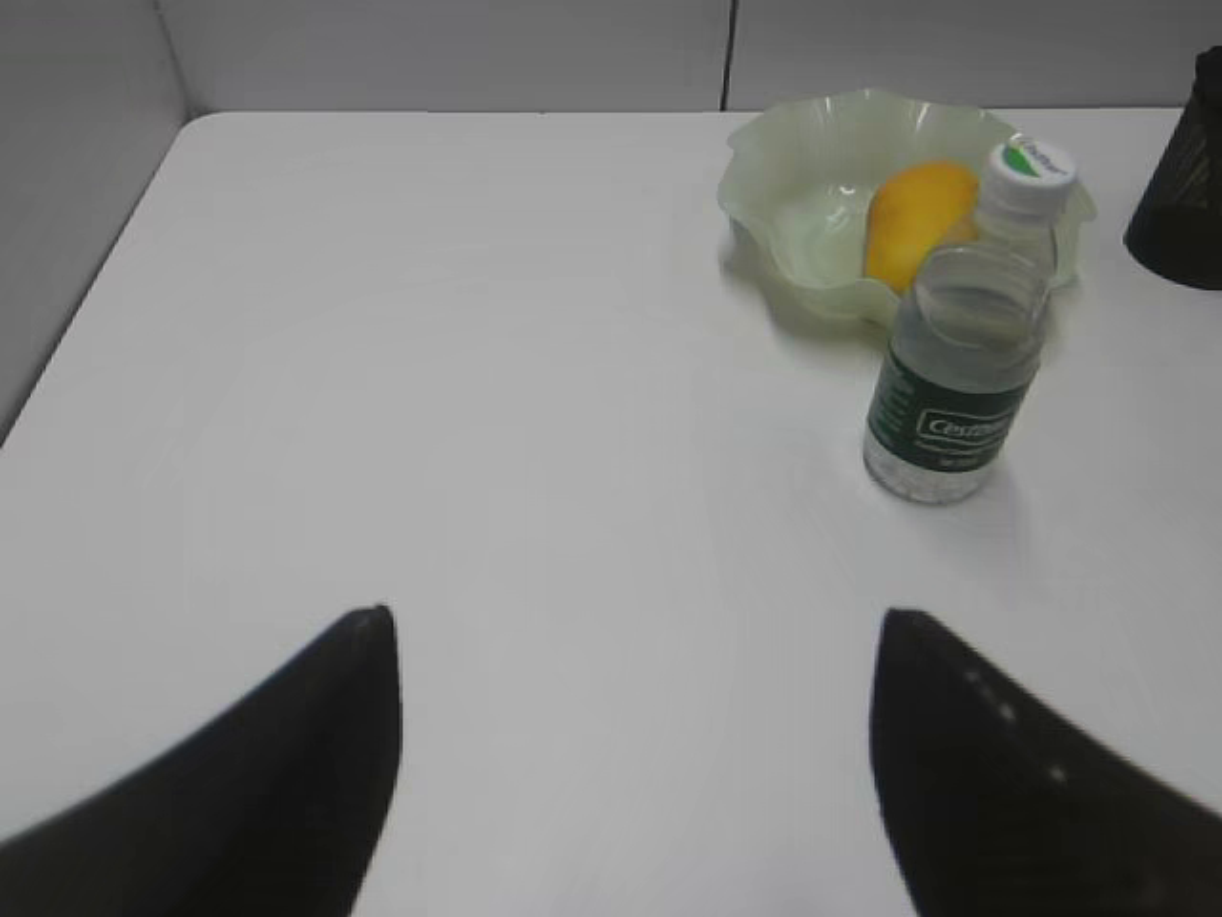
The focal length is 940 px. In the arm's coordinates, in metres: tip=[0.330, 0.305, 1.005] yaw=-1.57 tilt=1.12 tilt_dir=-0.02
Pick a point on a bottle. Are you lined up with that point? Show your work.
Bottle: pixel (961, 363)
Spot straight below the gripper: below the picture
Gap right in the picture ≈ 0.144 m
Gap up in the picture ≈ 0.224 m
Picture right, in the arm's axes = (cos(yaw), sin(yaw)) = (cos(-1.57), sin(-1.57)) = (0.001, -1.000)
Picture up, in the arm's axes = (-sin(yaw), cos(yaw)) = (1.000, 0.001)
Move = gap right · picture right + gap up · picture up = 0.144 · (0.001, -1.000) + 0.224 · (1.000, 0.001) = (0.224, -0.144) m
Goal = tip + move = (0.330, 0.305) + (0.224, -0.144) = (0.554, 0.161) m
Distance to move = √(0.224² + (-0.144)²) = 0.266 m
Lined up (within 0.02 m)? 0.266 ≥ 0.02, so no
